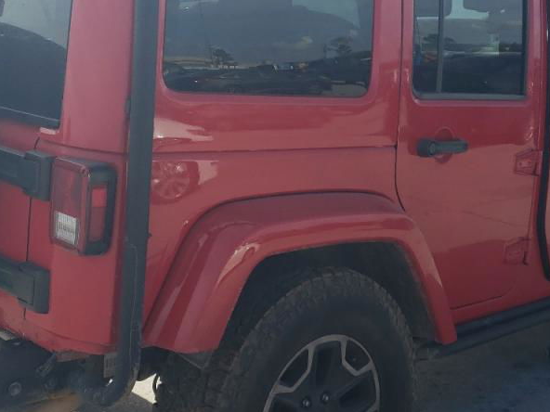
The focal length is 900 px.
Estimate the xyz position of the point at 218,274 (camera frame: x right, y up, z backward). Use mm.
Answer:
(-153, -185, -2473)

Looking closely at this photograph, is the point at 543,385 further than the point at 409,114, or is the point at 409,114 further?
the point at 543,385

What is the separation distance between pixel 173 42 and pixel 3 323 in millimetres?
974

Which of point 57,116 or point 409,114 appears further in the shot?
point 409,114

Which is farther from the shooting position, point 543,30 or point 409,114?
point 543,30

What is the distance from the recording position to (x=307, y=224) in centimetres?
267

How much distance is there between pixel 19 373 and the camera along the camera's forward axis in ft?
8.33

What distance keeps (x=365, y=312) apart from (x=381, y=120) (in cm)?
64

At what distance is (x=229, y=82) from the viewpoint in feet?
8.58

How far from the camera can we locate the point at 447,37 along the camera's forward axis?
10.7 feet

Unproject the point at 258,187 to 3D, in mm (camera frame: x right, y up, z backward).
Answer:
(-48, 55, -2697)

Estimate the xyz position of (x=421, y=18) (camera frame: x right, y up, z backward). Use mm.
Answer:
(520, 668, -3162)

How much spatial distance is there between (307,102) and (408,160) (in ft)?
1.73

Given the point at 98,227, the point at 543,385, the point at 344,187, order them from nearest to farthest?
the point at 98,227, the point at 344,187, the point at 543,385

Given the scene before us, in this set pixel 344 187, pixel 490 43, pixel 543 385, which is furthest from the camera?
pixel 543 385

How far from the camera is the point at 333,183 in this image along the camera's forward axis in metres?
2.90

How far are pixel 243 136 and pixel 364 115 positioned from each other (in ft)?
1.70

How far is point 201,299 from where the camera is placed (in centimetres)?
246

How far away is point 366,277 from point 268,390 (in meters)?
0.49

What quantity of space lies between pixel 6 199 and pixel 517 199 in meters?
2.03

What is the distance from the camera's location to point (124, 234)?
2.36 meters

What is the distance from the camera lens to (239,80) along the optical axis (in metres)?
2.63

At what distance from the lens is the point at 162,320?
2.51 m
